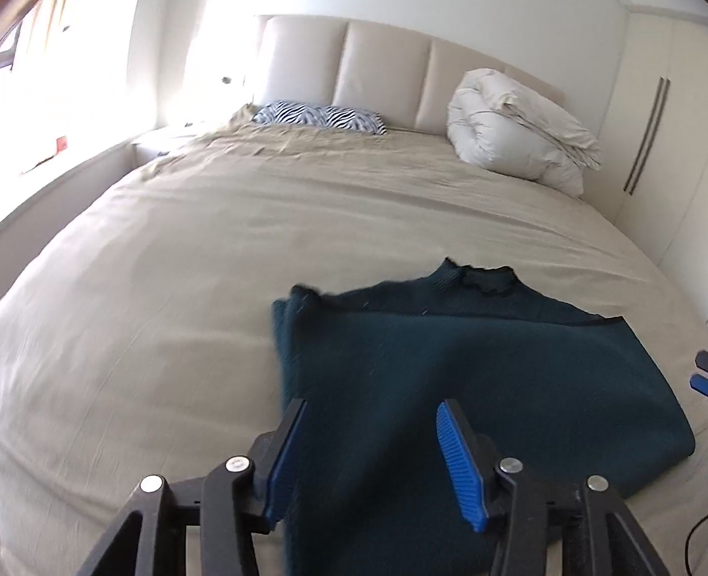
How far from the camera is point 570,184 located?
42.70 inches

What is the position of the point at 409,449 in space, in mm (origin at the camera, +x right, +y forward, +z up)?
(36, 179, -104)

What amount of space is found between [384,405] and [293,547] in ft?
0.380

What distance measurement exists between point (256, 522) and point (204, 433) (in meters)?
0.137

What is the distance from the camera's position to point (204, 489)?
5.9 centimetres

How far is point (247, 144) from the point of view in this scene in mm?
804

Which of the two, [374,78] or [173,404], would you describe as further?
[374,78]

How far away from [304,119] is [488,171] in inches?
31.73

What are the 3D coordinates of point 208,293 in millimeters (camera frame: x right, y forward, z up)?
(-140, 275, -2)

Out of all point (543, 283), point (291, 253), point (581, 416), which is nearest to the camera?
point (581, 416)

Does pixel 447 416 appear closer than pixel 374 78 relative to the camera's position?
Yes

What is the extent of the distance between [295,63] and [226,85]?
46.4 centimetres

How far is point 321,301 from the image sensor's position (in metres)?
0.274

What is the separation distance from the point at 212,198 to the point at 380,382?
0.409m

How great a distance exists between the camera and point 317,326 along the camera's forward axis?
0.253 metres

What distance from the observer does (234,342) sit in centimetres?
23.4

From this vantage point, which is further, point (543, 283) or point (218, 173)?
point (218, 173)

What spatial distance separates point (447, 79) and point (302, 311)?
5.523 ft

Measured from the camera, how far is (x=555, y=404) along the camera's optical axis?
217mm

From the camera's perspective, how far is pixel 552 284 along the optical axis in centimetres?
41.3

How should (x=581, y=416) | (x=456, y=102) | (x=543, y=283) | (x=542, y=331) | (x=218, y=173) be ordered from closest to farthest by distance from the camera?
(x=581, y=416), (x=542, y=331), (x=543, y=283), (x=218, y=173), (x=456, y=102)

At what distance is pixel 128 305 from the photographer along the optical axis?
242mm

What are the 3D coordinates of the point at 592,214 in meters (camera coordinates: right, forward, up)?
(0.988, 0.994, 0.348)
